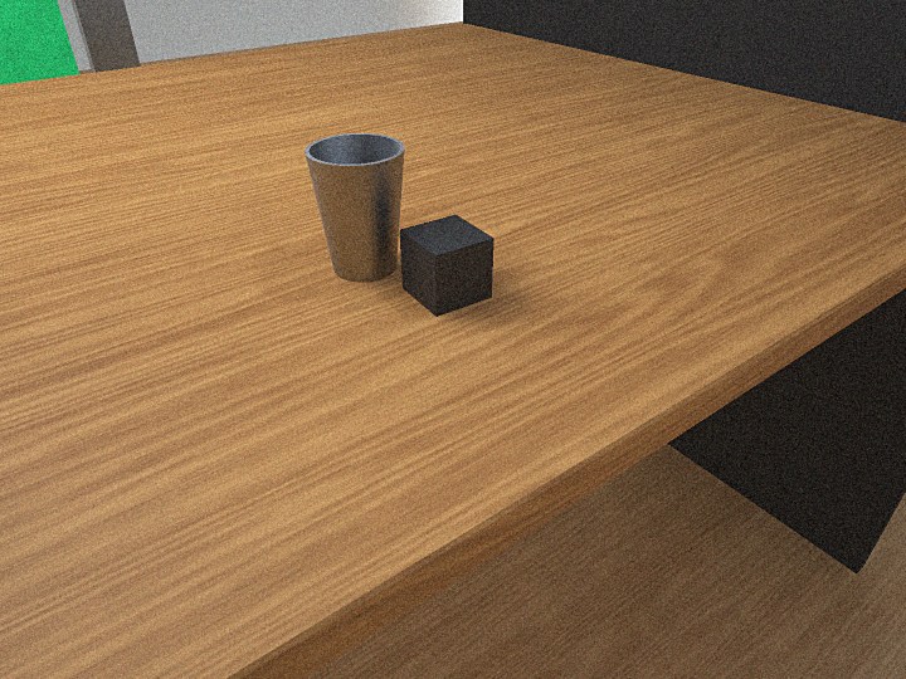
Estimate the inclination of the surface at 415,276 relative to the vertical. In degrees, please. Approx. 0°.
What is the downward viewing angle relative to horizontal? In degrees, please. Approx. 35°.
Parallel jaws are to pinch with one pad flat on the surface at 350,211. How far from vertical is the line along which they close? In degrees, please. Approx. 84°.
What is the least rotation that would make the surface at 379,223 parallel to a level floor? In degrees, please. Approx. 83°.
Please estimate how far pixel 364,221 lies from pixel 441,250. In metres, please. Approx. 0.06 m.
